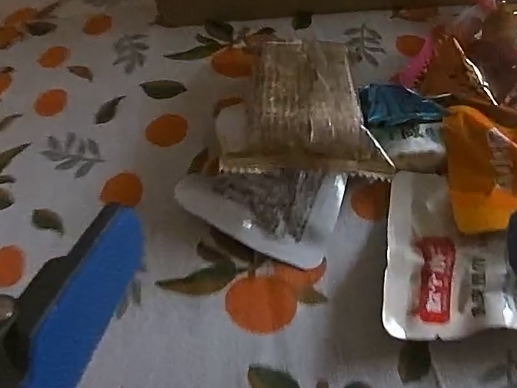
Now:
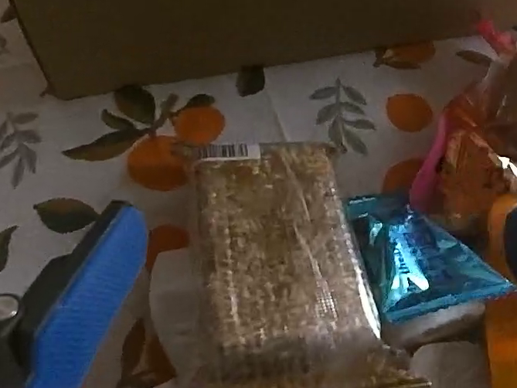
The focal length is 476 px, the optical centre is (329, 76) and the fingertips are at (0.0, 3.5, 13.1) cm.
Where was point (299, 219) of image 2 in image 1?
[321, 70]
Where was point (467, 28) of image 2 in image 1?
[466, 0]
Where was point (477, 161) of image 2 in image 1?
[449, 59]
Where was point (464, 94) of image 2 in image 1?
[449, 25]
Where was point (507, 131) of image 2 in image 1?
[476, 46]
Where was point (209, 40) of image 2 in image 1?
out of view
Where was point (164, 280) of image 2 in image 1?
[225, 121]
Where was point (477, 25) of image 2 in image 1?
out of view
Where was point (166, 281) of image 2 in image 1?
[226, 121]
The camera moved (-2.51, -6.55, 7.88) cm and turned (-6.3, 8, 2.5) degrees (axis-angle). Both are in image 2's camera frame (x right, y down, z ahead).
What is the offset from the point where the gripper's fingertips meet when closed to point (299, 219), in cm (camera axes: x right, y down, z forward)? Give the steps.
In image 1: (321, 70)
Lens distortion: small
Without the rotation = (321, 70) rotated by (6.3, -8, -2.5) degrees = (252, 19)
Shift in y = 19 − 219 = -200 px
Pixels from centre = 19 − 76 = -57 px
Depth = (focal length × move down − pixels from centre × move ahead) ÷ shift = (476 × (-6.55) − (-57) × 7.88) ÷ (-200) = (-3117.8 − (-449.16)) ÷ (-200) = -2668.64 ÷ (-200) = 13.3 cm
Right of the camera = (x − centre x) × depth ÷ focal length = (299 − 329) × 13.3 ÷ 476 = -0.8 cm
Down from the camera = (y − centre y) × depth ÷ focal length = (219 − 76) × 13.3 ÷ 476 = 4.0 cm
From the fingertips = (right, down, depth) − fingertips = (-0.8, 4.0, 13.3) − (0.0, 3.5, 13.1) = (-0.8, 0.5, 0.2) cm
Between the fingers? yes
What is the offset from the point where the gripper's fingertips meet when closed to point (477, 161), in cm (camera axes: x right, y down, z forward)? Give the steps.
In image 1: (449, 59)
Lens distortion: small
Without the rotation = (449, 59) rotated by (6.3, -8, -2.5) degrees = (379, 3)
Shift in y = 3 − 161 = -158 px
Pixels from centre = 3 − 76 = -73 px
Depth = (focal length × move down − pixels from centre × move ahead) ÷ shift = (476 × (-6.55) − (-73) × 7.88) ÷ (-158) = (-3117.8 − (-575.24)) ÷ (-158) = -2542.56 ÷ (-158) = 16.1 cm
Right of the camera ≈ 5.3 cm
Down from the camera ≈ 3.0 cm
From the fingertips = (right, down, depth) − fingertips = (5.3, 3.0, 16.1) − (0.0, 3.5, 13.1) = (5.3, -0.5, 3.0) cm
Between the fingers? no
